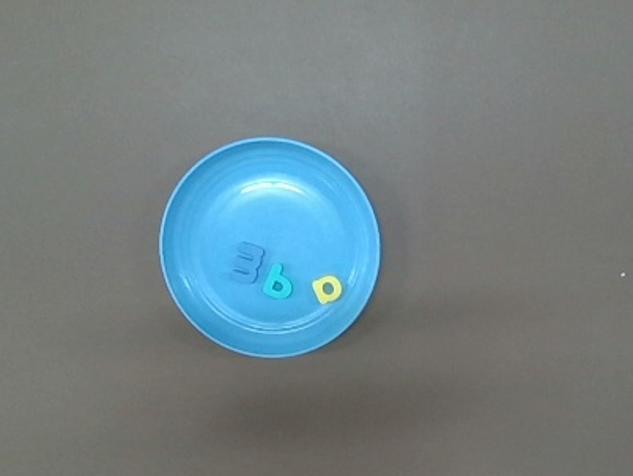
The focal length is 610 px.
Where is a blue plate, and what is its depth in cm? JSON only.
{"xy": [268, 248], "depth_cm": 56.6}
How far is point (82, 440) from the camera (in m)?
0.62
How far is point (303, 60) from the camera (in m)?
0.53
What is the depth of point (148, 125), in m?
0.55
